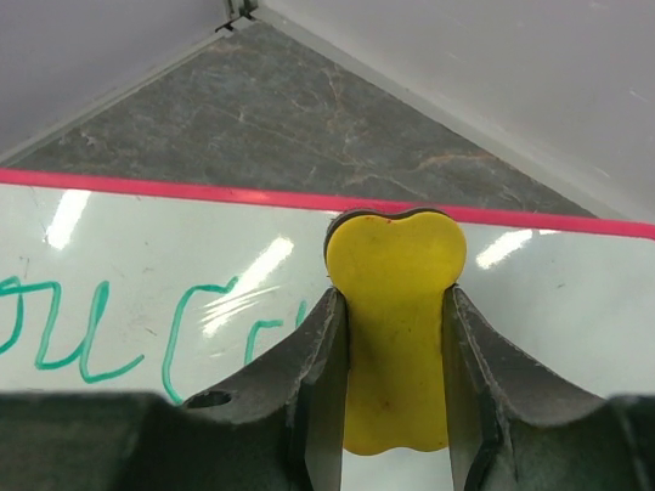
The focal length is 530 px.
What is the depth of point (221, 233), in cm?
20.3
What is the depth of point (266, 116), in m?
0.512
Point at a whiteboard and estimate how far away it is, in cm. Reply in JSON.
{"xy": [82, 283], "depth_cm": 20.5}
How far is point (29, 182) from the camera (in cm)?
20.2
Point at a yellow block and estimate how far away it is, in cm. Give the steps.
Position in the image: (396, 257)
Edge pixels: (393, 218), (407, 446)
Size in the image = √((407 − 393)² + (446 − 218)²) = 228 px
Actual size ≈ 6.1 cm
Depth = focal length × actual size / size in the image = 530 × 6.1 / 228 = 14.2 cm
